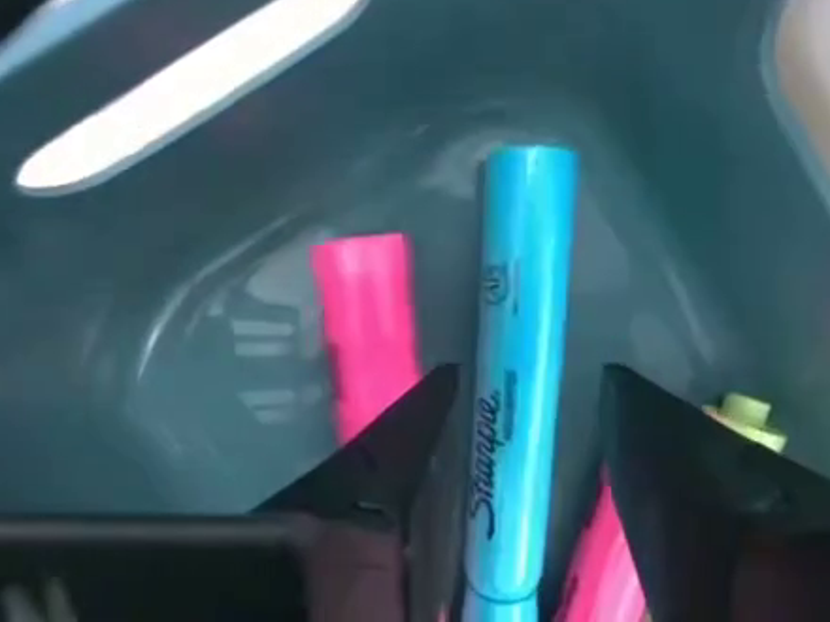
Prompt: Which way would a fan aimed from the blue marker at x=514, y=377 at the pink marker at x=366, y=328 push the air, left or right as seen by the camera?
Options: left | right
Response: left

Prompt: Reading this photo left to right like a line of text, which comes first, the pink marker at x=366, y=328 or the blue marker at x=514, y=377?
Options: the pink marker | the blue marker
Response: the pink marker

